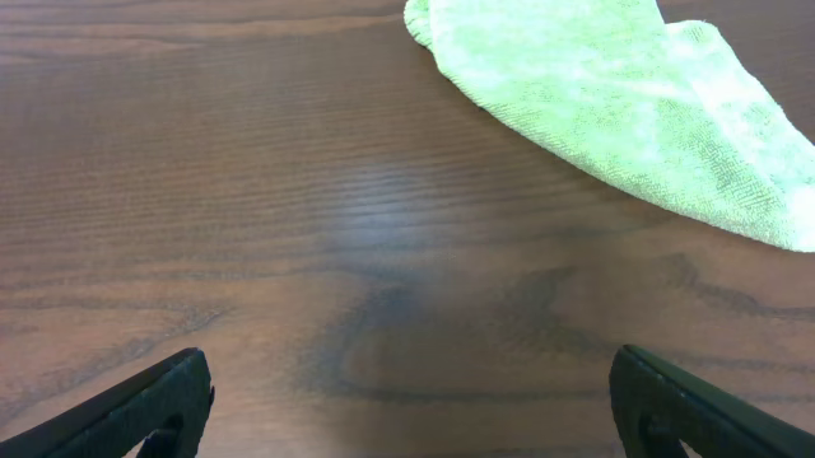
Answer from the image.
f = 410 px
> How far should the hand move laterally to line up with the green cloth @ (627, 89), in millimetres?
119mm right
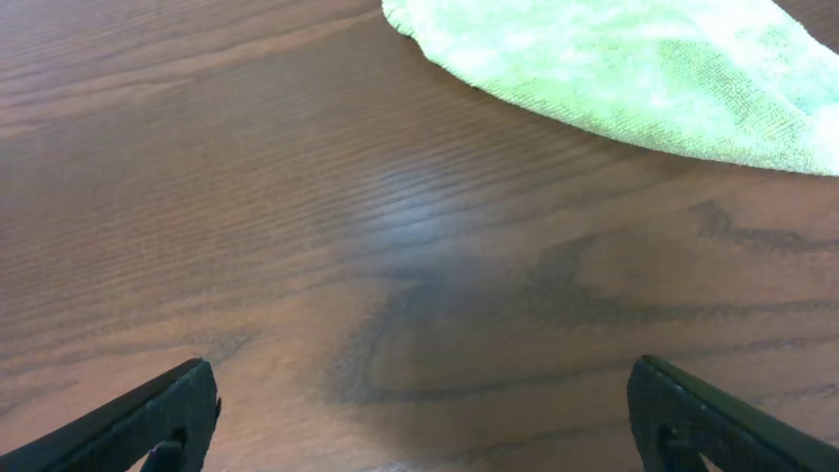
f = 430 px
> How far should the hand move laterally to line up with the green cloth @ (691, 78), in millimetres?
119mm right
